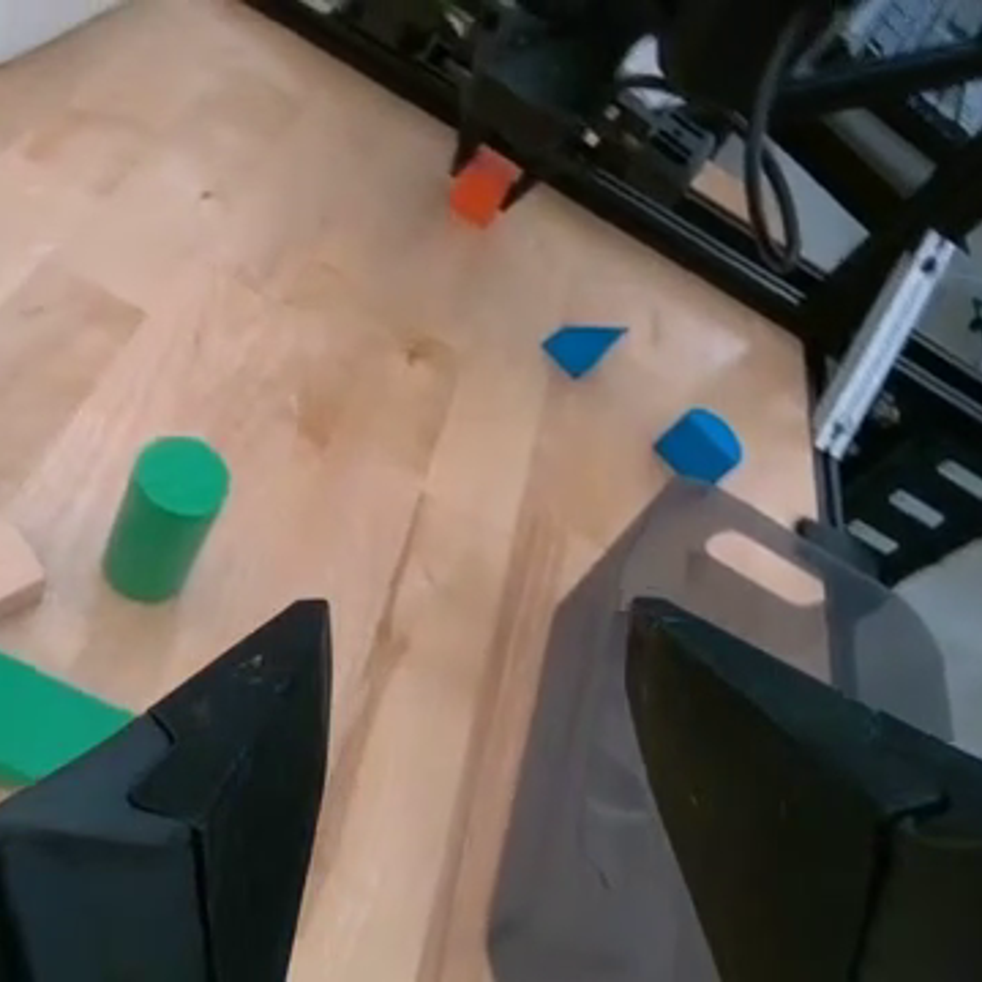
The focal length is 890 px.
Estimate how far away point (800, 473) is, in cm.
52.9
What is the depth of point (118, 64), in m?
0.464
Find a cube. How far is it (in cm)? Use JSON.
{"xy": [484, 186], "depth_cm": 51.0}
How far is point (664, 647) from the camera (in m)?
0.093
